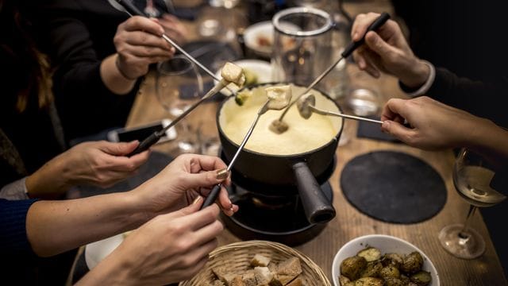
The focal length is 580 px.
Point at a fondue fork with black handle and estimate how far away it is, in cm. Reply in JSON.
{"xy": [344, 55], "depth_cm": 105.8}
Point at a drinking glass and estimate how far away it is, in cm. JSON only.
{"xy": [477, 197], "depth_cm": 89.8}
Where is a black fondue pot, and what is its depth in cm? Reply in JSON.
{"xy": [288, 168], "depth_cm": 87.8}
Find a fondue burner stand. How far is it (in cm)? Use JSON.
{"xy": [272, 210], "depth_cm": 100.3}
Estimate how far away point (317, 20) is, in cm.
126.0
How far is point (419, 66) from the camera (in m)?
1.098
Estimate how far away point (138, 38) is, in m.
1.087
